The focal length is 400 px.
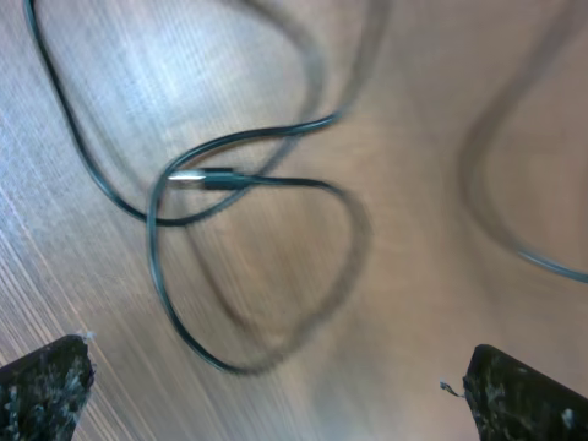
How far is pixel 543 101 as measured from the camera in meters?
0.214

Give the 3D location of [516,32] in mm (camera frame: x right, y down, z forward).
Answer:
(115, -97, 206)

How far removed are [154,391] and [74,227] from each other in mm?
88

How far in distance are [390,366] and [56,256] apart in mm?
176

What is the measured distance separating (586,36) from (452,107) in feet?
0.283

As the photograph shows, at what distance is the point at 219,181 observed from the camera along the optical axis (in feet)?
0.608

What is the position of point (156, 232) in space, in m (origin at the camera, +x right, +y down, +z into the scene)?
(-0.064, 0.005, 0.182)

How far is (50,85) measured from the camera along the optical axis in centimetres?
16.5

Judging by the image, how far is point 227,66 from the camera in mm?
179

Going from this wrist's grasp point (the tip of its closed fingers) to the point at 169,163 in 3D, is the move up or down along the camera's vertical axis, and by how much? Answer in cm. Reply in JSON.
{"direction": "up", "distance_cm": 6.0}

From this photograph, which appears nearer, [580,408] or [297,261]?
[580,408]

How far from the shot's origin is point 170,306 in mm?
189

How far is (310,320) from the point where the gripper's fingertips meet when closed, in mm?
111

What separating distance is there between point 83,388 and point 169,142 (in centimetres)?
11.4

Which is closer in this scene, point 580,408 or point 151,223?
point 580,408

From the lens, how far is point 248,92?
0.599ft

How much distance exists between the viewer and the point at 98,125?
17.1 cm

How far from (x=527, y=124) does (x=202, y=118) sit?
0.170 metres

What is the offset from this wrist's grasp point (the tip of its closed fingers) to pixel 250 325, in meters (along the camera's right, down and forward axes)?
(-0.018, 0.018, 0.103)

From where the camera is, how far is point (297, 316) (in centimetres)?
20.2

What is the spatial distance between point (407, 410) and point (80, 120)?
0.735 ft

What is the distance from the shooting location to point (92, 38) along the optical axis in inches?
6.54

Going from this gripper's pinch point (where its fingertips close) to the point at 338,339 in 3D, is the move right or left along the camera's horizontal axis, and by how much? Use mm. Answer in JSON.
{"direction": "right", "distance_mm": 27}

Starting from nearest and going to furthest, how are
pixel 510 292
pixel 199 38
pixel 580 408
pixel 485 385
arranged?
pixel 580 408, pixel 485 385, pixel 199 38, pixel 510 292

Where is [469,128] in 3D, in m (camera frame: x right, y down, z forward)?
(0.091, -0.048, 0.208)

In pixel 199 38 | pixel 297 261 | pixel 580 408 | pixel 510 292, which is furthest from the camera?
pixel 510 292

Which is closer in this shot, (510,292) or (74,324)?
(74,324)
